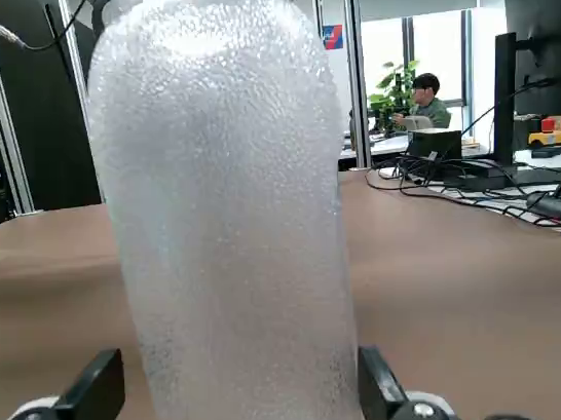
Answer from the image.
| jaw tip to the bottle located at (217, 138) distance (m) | 0.087 |
